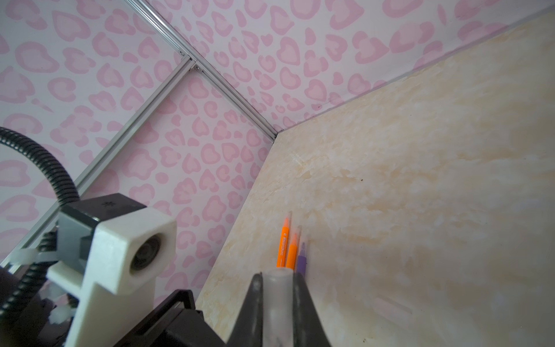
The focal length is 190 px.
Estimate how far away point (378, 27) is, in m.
0.41
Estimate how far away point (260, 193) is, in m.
0.62
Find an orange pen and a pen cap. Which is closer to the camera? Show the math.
Orange pen: at (282, 249), depth: about 39.3 cm
Pen cap: at (276, 277), depth: about 8.5 cm
Depths: 8.5 < 39.3
Closer to the camera: pen cap
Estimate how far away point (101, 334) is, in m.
0.10
